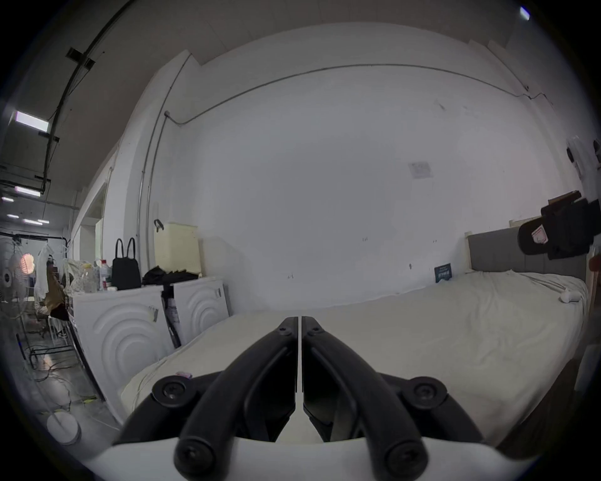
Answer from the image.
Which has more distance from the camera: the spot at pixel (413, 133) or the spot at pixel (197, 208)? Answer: The spot at pixel (197, 208)
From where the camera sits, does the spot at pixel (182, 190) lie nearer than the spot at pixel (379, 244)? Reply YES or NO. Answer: NO
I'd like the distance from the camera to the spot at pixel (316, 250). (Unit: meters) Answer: ~1.43 m
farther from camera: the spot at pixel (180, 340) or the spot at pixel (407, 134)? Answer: The spot at pixel (407, 134)
